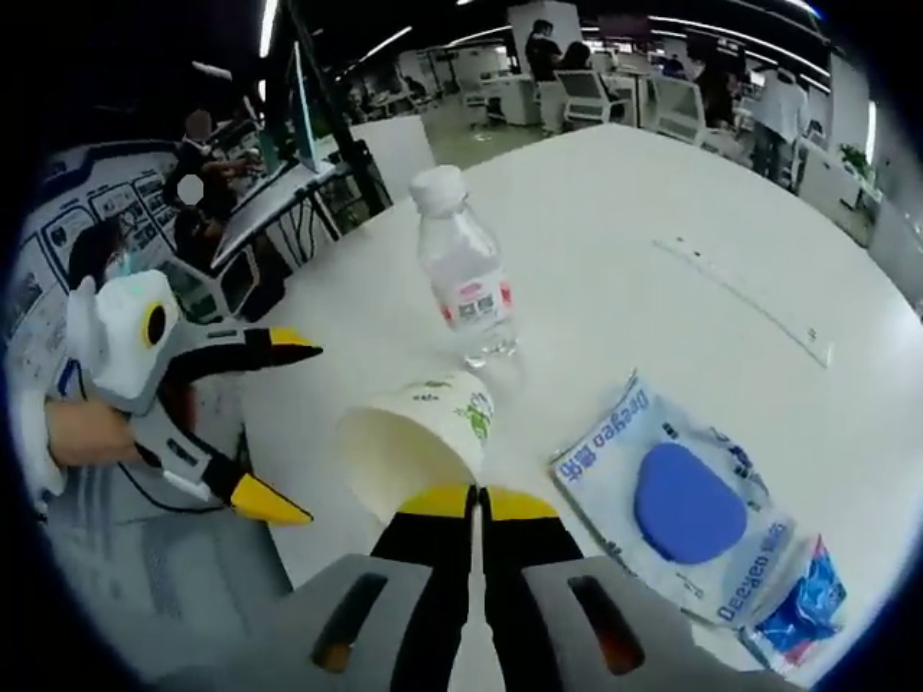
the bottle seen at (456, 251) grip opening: 0.050 metres.
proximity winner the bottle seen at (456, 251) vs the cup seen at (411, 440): The cup.
